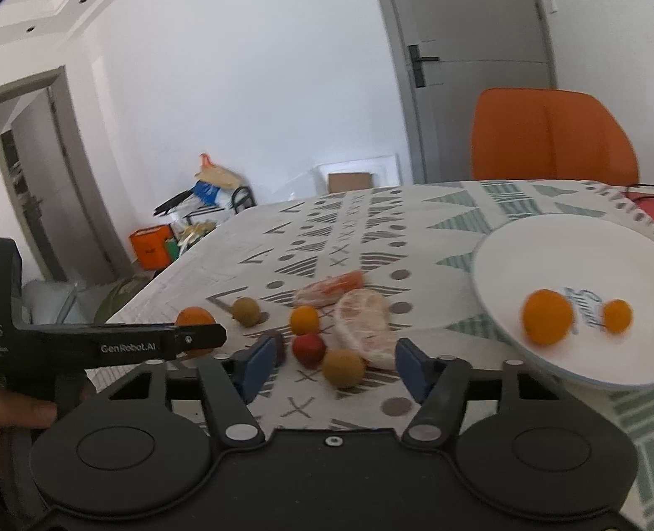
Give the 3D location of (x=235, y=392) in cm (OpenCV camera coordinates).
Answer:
(-2.3, 3.2, 7.2)

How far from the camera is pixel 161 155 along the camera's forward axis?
193.6 centimetres

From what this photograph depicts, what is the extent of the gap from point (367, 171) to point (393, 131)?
269 millimetres

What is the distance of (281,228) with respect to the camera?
456 mm

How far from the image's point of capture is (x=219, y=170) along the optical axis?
1809mm

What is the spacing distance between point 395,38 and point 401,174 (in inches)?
29.76

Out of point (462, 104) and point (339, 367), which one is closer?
point (339, 367)

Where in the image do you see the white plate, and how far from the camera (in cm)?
(518, 259), 22.9 cm

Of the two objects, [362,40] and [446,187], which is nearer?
[446,187]

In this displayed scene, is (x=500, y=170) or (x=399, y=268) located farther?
(x=500, y=170)

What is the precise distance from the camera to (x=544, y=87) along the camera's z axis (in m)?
1.131

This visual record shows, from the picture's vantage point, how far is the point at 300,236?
41.6cm

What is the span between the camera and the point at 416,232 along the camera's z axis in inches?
13.53

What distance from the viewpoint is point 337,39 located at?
1.323 meters

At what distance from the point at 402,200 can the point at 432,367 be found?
37.9 cm

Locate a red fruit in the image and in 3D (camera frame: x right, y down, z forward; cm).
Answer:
[309,347], at (-1.2, 5.6, 20.8)

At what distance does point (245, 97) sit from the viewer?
161.1 cm

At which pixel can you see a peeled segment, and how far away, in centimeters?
[365,326], 21.7 centimeters

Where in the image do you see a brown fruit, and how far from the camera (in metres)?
(343, 368), 0.187 metres

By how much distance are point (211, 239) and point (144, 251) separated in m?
2.210

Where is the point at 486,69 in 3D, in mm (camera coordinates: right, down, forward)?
(795, -995, 1193)
